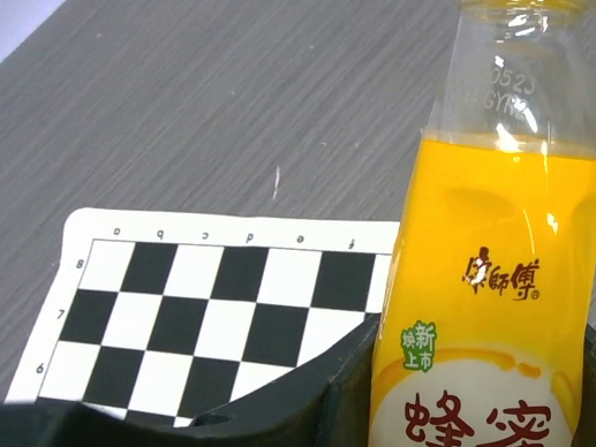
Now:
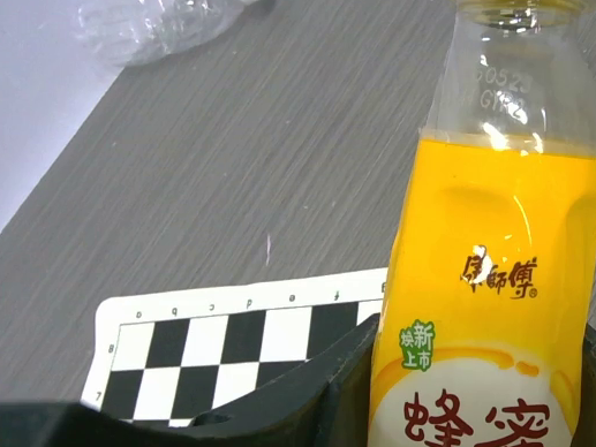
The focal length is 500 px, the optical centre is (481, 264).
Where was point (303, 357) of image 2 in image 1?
[307, 306]
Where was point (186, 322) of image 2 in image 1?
[173, 247]
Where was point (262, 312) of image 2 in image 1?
[264, 250]
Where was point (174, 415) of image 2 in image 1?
[151, 346]
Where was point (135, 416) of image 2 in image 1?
[104, 341]
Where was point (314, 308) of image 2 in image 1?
[324, 253]
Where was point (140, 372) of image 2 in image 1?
[113, 295]
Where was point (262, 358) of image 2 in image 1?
[259, 299]
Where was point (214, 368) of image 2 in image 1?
[203, 302]
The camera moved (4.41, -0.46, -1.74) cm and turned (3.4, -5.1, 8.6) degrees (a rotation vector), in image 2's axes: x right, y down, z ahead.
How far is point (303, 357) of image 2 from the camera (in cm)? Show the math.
Match in image 1: (307, 306)
Lens distortion: small
With the camera's turn undone = (307, 306) rotated by (-3.4, 5.1, -8.6) degrees = (364, 356)
Parallax in x = 364 − 303 = 61 px
Pixels from centre = 364 − 481 = -117 px
Depth = (focal length × move right − pixels from centre × move ahead) ÷ parallax = (500 × 4.41 − (-117) × (-1.74)) ÷ 61 = (2205 − 203.58) ÷ 61 = 2001.42 ÷ 61 = 32.8 cm
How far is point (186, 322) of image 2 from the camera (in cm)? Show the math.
Match in image 1: (173, 247)
Lens distortion: small
With the camera's turn undone = (173, 247) rotated by (-3.4, 5.1, -8.6) degrees = (234, 318)
Parallax in x = 234 − 186 = 48 px
Pixels from centre = 234 − 481 = -247 px
Depth = (focal length × move right − pixels from centre × move ahead) ÷ parallax = (500 × 4.41 − (-247) × (-1.74)) ÷ 48 = (2205 − 429.78) ÷ 48 = 1775.22 ÷ 48 = 37.0 cm
